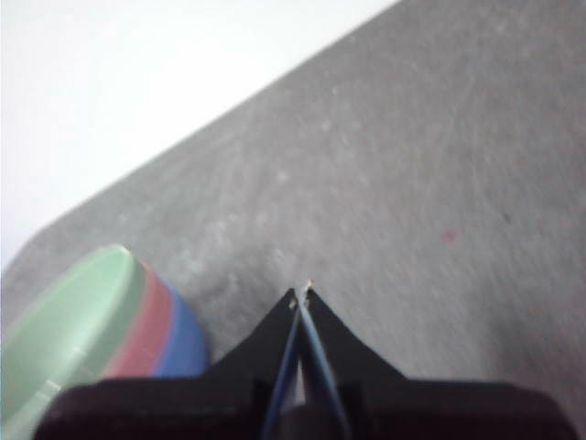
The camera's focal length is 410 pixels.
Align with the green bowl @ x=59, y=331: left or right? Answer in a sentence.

For the green bowl @ x=59, y=331, it's left.

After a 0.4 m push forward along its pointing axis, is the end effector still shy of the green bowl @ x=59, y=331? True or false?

False.

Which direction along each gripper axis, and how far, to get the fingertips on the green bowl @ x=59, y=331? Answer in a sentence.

It's 0.198 m left, 0.139 m down and 0.171 m forward.

